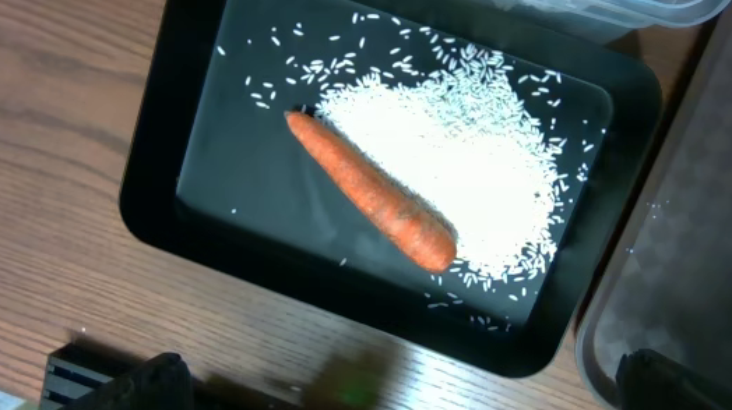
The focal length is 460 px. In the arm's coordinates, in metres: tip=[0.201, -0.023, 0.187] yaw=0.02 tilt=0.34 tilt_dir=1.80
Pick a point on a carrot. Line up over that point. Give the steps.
Carrot: pixel (415, 230)
Going straight down, the gripper lands at: (421, 236)
Offset right in the picture ≈ -0.004 m
Offset up in the picture ≈ 0.004 m
Picture right, in the arm's axes = (cos(yaw), sin(yaw)) = (cos(0.02), sin(0.02)) = (1.000, 0.020)
Picture up, in the arm's axes = (-sin(yaw), cos(yaw)) = (-0.020, 1.000)
Move = offset right × picture right + offset up × picture up = -0.004 × (1.000, 0.020) + 0.004 × (-0.020, 1.000) = (-0.004, 0.004) m
New position = tip + move = (0.201, -0.023) + (-0.004, 0.004) = (0.197, -0.019) m
Distance to move = √((-0.004)² + 0.004²) = 0.006 m
Lined up to begin with (within 0.02 m)? 0.006 < 0.02, so yes
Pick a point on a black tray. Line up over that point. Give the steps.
Black tray: pixel (179, 214)
Going straight down, the gripper lands at: (421, 236)
Offset right in the picture ≈ -0.164 m
Offset up in the picture ≈ 0.007 m
Picture right, in the arm's axes = (cos(yaw), sin(yaw)) = (cos(0.02), sin(0.02)) = (1.000, 0.020)
Picture up, in the arm's axes = (-sin(yaw), cos(yaw)) = (-0.020, 1.000)
Move = offset right × picture right + offset up × picture up = -0.164 × (1.000, 0.020) + 0.007 × (-0.020, 1.000) = (-0.164, 0.004) m
New position = tip + move = (0.201, -0.023) + (-0.164, 0.004) = (0.037, -0.019) m
Distance to move = √((-0.164)² + 0.004²) = 0.164 m
Lined up to begin with (within 0.02 m)? 0.164 ≥ 0.02, so no
